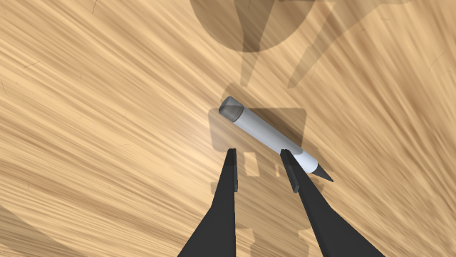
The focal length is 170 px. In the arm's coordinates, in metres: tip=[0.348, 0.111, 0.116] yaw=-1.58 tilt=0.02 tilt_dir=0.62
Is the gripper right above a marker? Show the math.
Marker: at (268, 135)
Going straight down, the gripper lands at: (254, 130)
Error right in the picture: about 0.012 m
Error up in the picture: about -0.004 m
Picture right, in the arm's axes = (cos(yaw), sin(yaw)) = (cos(-1.58), sin(-1.58)) = (-0.009, -1.000)
Picture up, in the arm's axes = (-sin(yaw), cos(yaw)) = (1.000, -0.009)
Move = error right * picture right + error up * picture up = 0.012 * (-0.009, -1.000) + (-0.004) * (1.000, -0.009) = (-0.004, -0.012) m
New position = tip + move = (0.348, 0.111) + (-0.004, -0.012) = (0.344, 0.099) m
Distance to move = sqrt((-0.004)^2 + (-0.012)^2) = 0.013 m
Lined up (within 0.02 m)? 0.013 < 0.02, so yes
